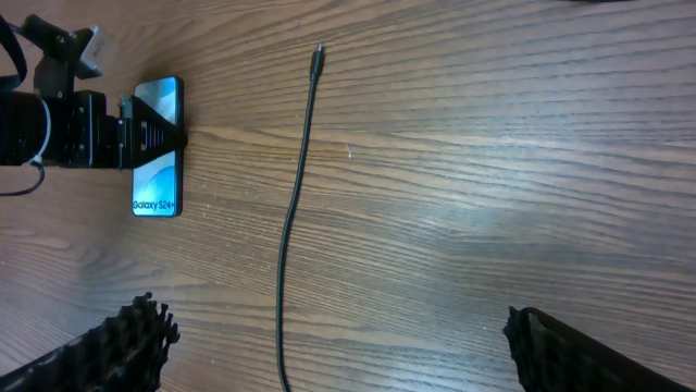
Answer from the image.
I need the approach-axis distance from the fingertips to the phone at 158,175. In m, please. 0.293 meters
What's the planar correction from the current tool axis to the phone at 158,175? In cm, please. 21.1 centimeters to the left / 7.3 centimeters down
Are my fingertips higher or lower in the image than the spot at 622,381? higher
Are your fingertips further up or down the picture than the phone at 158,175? down
